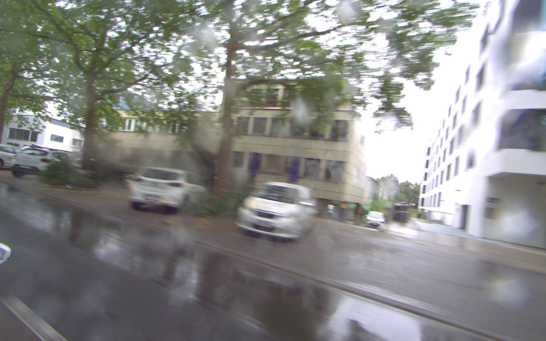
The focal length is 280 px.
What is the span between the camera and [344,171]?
19584 millimetres

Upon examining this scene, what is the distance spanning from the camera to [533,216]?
1617 cm

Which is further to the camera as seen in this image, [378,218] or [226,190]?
[378,218]

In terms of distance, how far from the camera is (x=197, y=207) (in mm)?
8466

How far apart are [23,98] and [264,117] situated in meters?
17.6

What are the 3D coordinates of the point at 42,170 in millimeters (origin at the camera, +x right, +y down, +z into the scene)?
(-10772, -354, 13031)

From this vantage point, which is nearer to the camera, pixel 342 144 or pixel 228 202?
pixel 228 202

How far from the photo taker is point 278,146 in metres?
21.8

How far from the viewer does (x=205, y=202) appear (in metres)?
9.06

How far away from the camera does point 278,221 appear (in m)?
7.01

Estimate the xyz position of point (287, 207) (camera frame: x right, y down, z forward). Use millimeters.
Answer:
(342, 724, 7315)

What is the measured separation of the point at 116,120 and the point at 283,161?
40.2 ft

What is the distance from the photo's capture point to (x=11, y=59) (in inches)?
637

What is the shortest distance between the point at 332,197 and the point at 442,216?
21.4 meters

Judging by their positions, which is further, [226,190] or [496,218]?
[496,218]

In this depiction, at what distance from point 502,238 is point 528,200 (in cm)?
254

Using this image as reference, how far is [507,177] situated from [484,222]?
2942mm

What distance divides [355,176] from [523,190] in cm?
1001

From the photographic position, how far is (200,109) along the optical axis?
17042mm

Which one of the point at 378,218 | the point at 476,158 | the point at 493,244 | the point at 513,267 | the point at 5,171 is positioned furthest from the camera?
the point at 378,218

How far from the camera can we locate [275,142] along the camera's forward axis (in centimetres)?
2197

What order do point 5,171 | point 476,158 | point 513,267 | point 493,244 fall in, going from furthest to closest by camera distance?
point 476,158 → point 5,171 → point 493,244 → point 513,267

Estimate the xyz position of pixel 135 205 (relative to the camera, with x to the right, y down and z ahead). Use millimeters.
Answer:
(-4407, 826, 8935)
